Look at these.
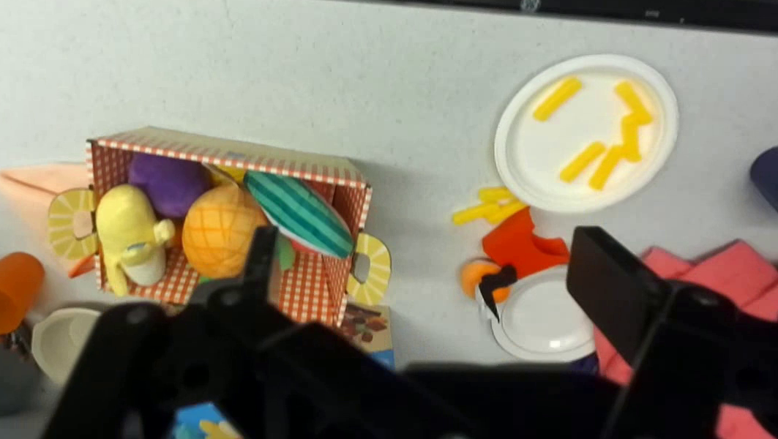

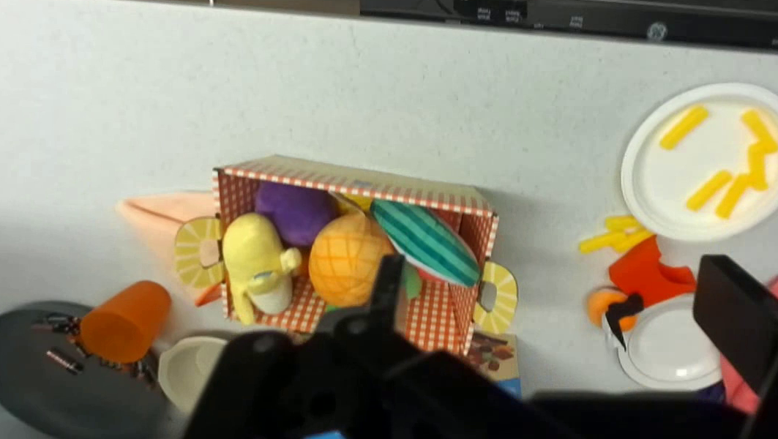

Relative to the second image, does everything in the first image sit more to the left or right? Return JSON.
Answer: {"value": "left"}
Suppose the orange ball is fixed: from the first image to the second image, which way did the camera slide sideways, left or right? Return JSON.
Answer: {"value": "left"}
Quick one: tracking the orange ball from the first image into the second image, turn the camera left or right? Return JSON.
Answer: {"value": "right"}
